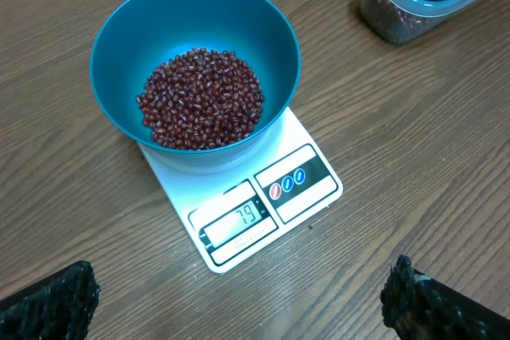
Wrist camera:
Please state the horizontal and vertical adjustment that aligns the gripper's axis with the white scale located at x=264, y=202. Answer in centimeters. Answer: right: 1.7cm / down: 8.5cm
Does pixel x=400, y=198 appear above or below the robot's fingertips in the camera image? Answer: above
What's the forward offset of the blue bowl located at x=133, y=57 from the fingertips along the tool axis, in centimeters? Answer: 23.3cm
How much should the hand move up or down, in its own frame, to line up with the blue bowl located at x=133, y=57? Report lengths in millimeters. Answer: up: 42mm
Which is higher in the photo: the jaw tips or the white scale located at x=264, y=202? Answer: the white scale located at x=264, y=202
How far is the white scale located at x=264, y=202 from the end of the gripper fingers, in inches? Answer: 7.9in
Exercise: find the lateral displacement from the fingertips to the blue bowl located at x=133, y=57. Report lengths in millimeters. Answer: left: 106mm
